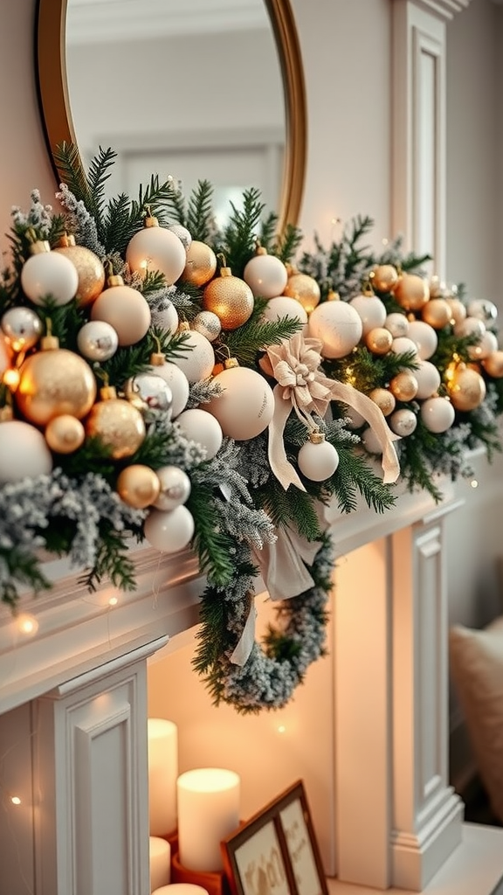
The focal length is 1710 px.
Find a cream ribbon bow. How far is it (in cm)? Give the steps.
Pixel: (317, 401)
Opposite edges: (266, 349), (389, 482)
Apparent span = sqrt((389 - 266)**2 + (482 - 349)**2) = 181 px
Physical span ~ 24.3 cm
Distance from the camera = focal length * physical span / apparent span = 1710 * 24.3 / 181 = 229.6 cm
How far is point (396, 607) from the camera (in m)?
3.154
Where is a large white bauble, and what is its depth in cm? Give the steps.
Pixel: (243, 403)
Opposite edges: (239, 367), (245, 440)
Apparent span = sqrt((245 - 239)**2 + (440 - 367)**2) = 73 px
Physical span ~ 9.1 cm
Distance from the camera = focal length * physical span / apparent span = 1710 * 9.1 / 73 = 213.2 cm
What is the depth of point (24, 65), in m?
2.157
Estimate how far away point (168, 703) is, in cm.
305.8
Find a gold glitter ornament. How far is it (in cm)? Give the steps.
Pixel: (55, 384)
Opposite edges: (28, 419), (77, 355)
Apparent span = sqrt((77 - 28)**2 + (419 - 355)**2) = 81 px
Physical span ~ 8.5 cm
Distance from the camera = focal length * physical span / apparent span = 1710 * 8.5 / 81 = 179.4 cm
